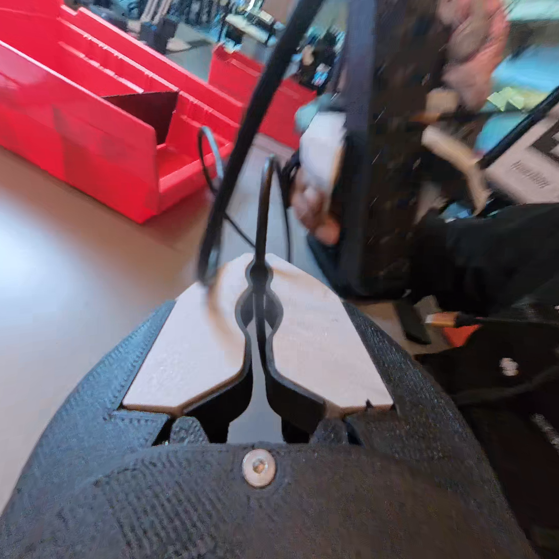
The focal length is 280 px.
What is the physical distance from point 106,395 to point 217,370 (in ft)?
0.085

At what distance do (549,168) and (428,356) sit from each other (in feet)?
1.601

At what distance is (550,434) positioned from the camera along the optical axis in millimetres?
251

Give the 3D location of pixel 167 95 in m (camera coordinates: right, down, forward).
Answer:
(-0.146, -0.238, 0.351)

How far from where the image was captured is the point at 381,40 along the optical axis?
0.477 feet

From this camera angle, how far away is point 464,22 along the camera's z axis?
0.572 feet

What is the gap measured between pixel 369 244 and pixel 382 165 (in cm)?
4.6

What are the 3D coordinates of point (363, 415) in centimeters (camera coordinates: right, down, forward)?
(1.8, 3.0, 6.4)

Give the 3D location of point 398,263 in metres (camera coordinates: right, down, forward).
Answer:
(0.078, -0.011, 0.192)

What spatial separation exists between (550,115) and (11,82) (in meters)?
0.828

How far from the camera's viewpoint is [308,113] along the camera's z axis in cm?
20.1

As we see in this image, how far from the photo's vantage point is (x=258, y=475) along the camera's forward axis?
5.4 centimetres

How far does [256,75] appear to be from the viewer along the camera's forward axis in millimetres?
571

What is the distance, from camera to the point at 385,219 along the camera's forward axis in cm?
17.9

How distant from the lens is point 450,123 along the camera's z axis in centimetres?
21.1

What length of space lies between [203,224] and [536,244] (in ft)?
1.290

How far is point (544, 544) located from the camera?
216mm

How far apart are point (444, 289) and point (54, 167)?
20.01 inches
